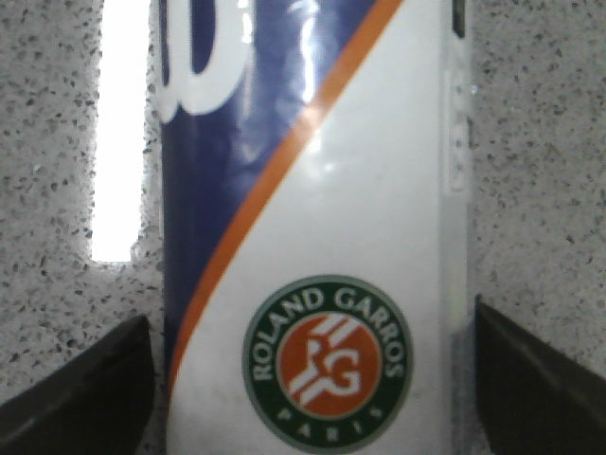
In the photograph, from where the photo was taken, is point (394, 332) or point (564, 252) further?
point (564, 252)

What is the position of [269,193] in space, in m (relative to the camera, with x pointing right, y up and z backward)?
(-0.005, 0.004, -0.080)

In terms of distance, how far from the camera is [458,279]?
0.297ft

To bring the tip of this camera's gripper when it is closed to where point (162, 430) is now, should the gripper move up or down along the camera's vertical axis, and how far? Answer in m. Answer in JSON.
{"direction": "down", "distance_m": 0.033}

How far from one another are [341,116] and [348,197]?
0.01m

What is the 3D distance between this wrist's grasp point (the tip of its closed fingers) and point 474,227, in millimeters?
78

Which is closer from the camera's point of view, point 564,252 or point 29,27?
point 29,27

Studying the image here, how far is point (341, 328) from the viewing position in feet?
0.27

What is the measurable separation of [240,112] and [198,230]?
0.02m

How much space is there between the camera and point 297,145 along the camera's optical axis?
7.9cm

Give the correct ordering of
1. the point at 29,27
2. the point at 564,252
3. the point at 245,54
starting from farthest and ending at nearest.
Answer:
the point at 564,252
the point at 29,27
the point at 245,54

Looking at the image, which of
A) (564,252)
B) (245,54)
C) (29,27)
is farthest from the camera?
(564,252)

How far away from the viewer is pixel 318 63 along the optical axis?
7.8 cm

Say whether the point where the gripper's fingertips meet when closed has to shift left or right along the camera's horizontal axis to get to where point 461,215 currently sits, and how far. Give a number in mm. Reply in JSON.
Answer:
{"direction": "right", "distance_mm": 28}

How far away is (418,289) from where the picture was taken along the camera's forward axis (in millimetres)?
85

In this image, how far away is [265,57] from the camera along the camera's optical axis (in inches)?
3.05

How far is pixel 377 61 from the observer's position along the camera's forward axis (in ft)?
0.26

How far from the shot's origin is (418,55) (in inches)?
3.23

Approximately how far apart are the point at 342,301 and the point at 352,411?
0.066 feet

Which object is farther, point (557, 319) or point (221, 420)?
point (557, 319)

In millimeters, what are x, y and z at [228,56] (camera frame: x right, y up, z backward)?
(-12, 27, -78)

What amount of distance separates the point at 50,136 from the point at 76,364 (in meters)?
0.08

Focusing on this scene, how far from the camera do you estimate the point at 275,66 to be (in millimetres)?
78

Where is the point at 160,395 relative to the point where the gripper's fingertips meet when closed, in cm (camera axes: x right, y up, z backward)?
(-4.5, -2.2, -2.4)

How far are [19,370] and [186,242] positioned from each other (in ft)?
0.29

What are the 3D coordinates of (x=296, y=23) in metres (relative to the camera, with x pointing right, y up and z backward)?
(-0.001, 0.032, -0.077)
